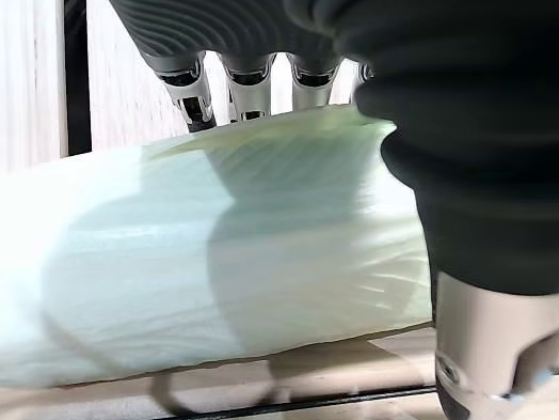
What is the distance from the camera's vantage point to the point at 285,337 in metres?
0.096

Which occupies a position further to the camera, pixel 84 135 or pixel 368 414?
pixel 84 135

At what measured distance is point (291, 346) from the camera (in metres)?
0.098

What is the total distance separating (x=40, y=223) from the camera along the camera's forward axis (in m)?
0.090

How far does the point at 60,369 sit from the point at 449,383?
104 millimetres

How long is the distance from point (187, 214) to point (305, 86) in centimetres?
7.0

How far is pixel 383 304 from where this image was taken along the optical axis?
0.097 metres

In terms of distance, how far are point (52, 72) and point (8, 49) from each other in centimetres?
2.1

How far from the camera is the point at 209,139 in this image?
96 millimetres

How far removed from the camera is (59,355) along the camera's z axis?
0.094 metres

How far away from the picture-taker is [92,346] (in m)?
0.093

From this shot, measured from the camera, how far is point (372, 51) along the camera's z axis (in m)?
0.053

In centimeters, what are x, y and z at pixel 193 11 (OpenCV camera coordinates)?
(-1.8, -4.2, 7.4)

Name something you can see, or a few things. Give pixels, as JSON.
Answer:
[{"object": "cabbage", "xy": [198, 257]}]

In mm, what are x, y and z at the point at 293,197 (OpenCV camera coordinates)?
(4, -3, 91)

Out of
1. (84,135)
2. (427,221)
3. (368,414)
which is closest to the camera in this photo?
(427,221)

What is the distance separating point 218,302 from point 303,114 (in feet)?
0.189

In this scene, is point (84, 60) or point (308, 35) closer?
point (308, 35)
